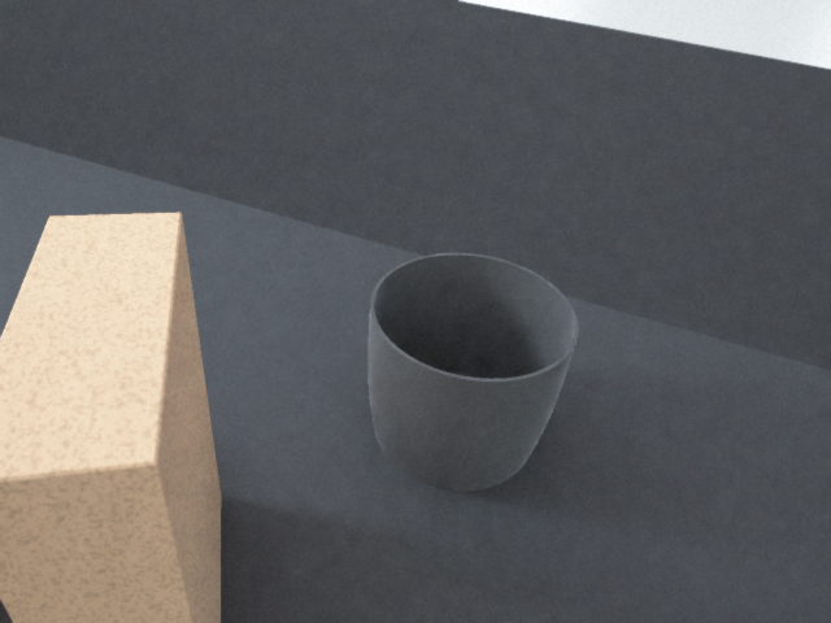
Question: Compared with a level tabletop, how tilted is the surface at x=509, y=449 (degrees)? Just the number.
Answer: 85

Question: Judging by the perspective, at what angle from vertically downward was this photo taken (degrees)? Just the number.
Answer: 53

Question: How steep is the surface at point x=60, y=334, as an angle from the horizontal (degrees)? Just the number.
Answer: 0

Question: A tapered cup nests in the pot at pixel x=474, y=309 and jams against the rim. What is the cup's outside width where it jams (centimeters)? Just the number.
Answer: 12.3

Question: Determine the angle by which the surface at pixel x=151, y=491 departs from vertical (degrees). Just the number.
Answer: 0

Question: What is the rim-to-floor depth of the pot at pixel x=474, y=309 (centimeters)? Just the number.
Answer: 10.1

